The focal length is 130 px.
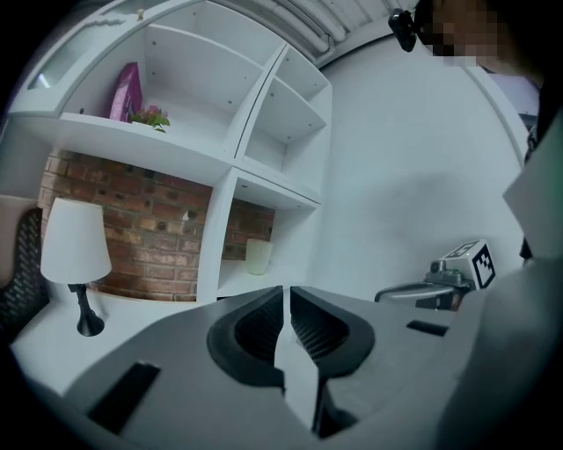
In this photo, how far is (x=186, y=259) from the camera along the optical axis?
0.434 meters

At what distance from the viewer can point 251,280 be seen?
323mm

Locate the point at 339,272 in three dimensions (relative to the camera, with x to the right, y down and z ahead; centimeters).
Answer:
(23.5, 20.1, 50.4)

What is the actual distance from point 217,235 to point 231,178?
0.108m

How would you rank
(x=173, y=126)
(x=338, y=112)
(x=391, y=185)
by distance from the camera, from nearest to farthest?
(x=173, y=126) → (x=391, y=185) → (x=338, y=112)

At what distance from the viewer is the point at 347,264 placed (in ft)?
1.593

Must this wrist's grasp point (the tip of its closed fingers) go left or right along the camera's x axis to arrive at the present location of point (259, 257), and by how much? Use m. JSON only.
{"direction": "left", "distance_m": 0.071}

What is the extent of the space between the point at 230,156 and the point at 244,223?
0.384m

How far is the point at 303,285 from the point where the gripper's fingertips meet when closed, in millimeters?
309

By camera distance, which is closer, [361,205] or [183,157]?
[183,157]

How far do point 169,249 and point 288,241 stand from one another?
0.443 m

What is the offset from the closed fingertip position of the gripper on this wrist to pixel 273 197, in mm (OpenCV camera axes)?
(-35, -126, 252)

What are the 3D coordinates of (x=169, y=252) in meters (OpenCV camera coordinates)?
(-0.414, 0.108, 0.392)

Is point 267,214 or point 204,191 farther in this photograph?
point 267,214

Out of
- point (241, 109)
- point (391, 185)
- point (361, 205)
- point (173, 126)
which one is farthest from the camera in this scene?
point (361, 205)

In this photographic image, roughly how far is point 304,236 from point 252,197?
0.205 m

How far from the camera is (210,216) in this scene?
1.043 feet

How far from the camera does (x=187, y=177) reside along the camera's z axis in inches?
13.54

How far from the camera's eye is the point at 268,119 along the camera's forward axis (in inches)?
17.75

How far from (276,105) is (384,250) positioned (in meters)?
0.629

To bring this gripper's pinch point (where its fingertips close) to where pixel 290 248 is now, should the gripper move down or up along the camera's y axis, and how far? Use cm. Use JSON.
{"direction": "down", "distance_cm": 3.5}

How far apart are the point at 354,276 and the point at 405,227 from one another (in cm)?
25.6

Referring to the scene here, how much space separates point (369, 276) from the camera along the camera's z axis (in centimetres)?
41.1

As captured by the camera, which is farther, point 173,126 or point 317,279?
point 317,279

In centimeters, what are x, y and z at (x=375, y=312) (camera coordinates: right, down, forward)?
(4.8, 4.6, 5.3)

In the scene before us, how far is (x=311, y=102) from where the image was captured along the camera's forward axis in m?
0.520

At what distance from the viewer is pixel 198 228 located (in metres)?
0.460
